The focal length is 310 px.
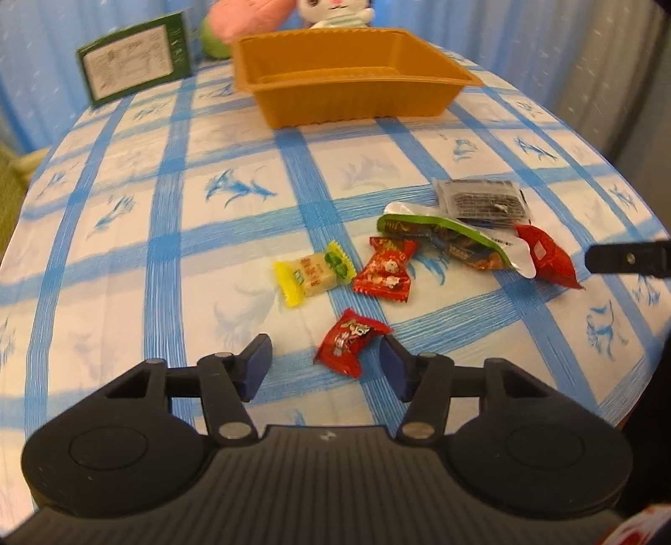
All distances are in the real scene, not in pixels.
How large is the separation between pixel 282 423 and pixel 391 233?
0.133 m

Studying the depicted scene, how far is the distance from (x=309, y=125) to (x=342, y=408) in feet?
0.917

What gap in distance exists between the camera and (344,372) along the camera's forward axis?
156 millimetres

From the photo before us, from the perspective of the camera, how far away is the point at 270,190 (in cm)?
24.8

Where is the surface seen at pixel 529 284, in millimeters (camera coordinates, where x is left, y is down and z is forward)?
(-149, 14, 195)

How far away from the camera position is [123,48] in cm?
33.9

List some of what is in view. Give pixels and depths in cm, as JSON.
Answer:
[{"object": "dark seaweed pack", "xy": [480, 201], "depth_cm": 21.7}, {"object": "green box", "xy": [134, 80], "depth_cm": 39.3}, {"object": "yellow candy", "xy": [310, 273], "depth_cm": 18.7}, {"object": "small red candy", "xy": [350, 342], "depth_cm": 15.8}, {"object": "red figure-print candy", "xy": [386, 271], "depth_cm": 18.4}, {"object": "green-and-silver pouch", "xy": [453, 241], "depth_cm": 19.5}]

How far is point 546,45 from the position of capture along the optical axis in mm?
643

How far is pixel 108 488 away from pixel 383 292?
166 millimetres

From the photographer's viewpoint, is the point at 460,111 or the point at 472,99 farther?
the point at 472,99

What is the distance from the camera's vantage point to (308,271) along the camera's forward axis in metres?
0.187

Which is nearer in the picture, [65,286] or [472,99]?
[65,286]

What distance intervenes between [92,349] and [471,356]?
0.241 meters

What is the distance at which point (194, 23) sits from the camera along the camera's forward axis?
460 millimetres

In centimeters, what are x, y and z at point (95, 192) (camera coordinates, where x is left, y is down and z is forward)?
(24.0, -7.6, 25.3)

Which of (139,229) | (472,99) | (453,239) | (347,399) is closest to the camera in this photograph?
(347,399)

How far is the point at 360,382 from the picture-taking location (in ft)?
0.518

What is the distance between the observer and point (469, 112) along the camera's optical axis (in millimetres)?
356
